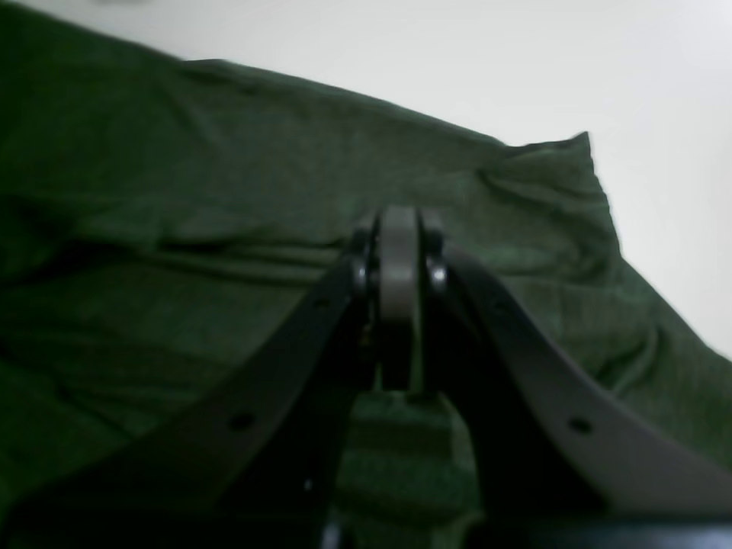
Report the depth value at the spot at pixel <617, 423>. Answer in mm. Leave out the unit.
54
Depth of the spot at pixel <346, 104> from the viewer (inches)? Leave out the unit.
9.0
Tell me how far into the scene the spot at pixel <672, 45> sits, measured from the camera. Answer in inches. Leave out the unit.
7.8
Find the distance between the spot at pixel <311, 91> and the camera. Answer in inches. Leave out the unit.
9.2
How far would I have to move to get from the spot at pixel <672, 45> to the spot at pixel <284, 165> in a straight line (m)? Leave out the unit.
0.211
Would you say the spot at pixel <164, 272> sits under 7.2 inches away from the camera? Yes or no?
no
